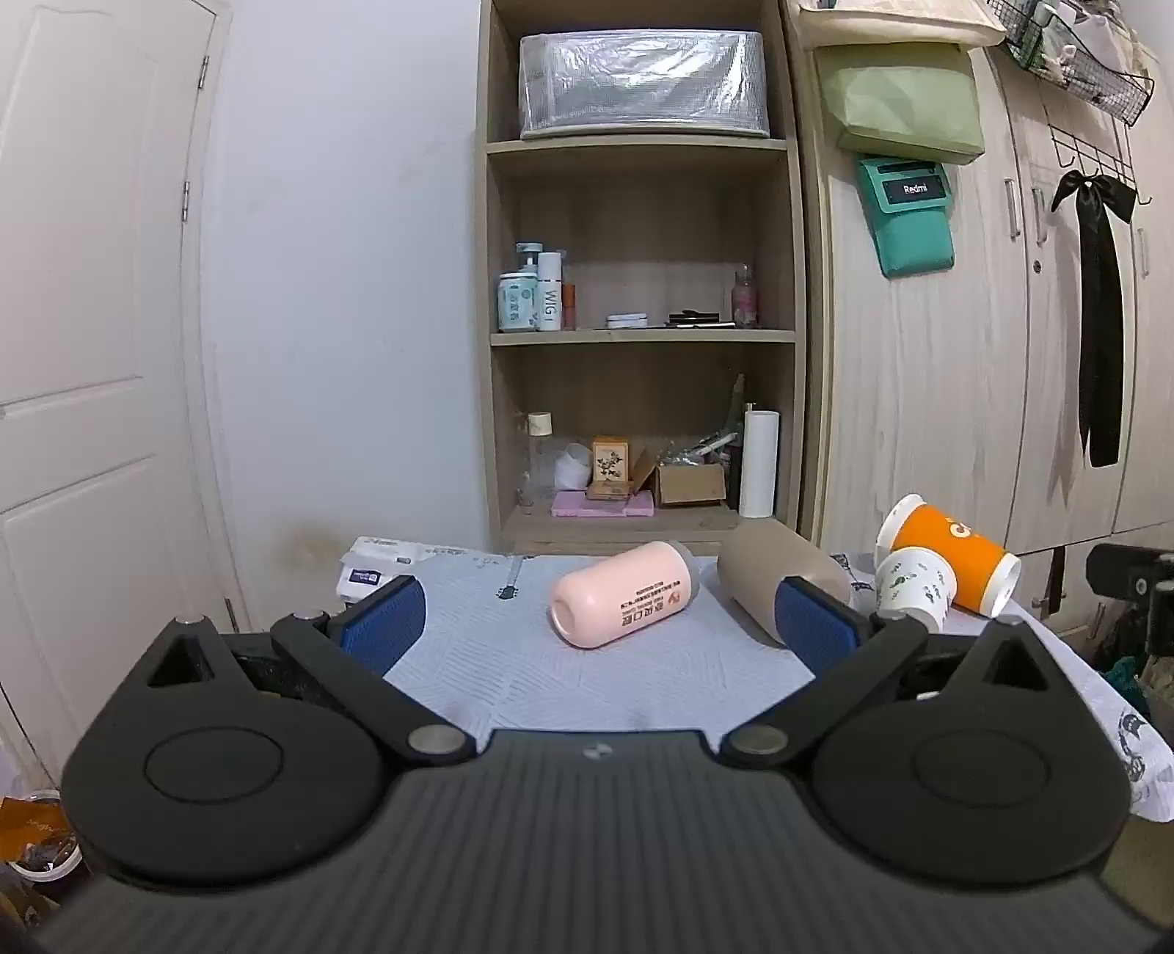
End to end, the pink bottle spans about 12.4 centimetres.
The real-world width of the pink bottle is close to 5.9 centimetres.
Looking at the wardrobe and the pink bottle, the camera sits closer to the pink bottle.
